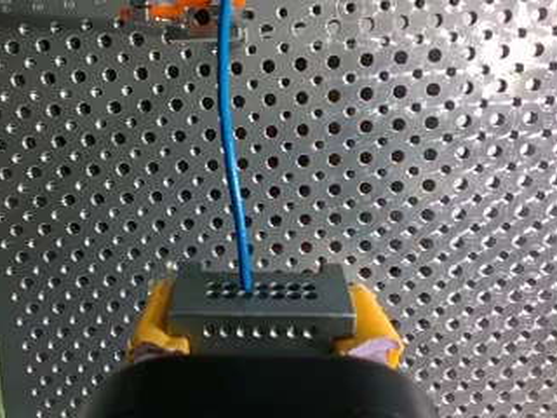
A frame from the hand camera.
> Estimate the camera's range to the perforated table at pixel (448, 175). Use cm. Round it.
34 centimetres
> Give the depth of the spot at pixel (321, 182) relative to the camera. Use cm. Round it.
35 centimetres
> How far from the camera would you say the spot at pixel (23, 79) is? Use cm. Round it.
34 centimetres
> I'd like the distance from the camera to the spot at pixel (65, 321). Use cm. Round it.
38 centimetres
> camera to the spot at pixel (500, 244) distance pls
Use cm. Round it.
36 centimetres
> What is the depth value of the spot at pixel (147, 183)? Use cm. Round it.
35 centimetres
> Estimate the distance that separates the perforated table at pixel (448, 175) and the spot at pixel (404, 37). Use cm. Round it.
9 centimetres
